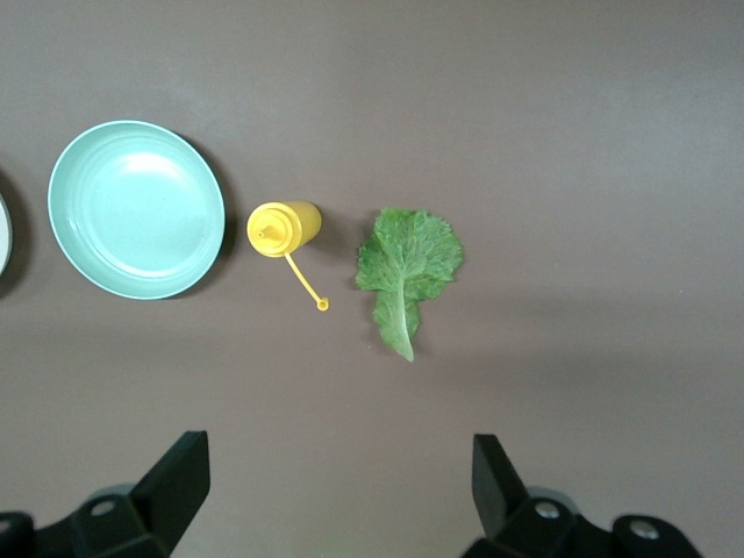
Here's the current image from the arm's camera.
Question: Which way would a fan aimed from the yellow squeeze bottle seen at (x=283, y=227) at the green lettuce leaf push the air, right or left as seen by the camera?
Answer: Right.

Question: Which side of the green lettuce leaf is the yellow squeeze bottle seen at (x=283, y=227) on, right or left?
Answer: Left.

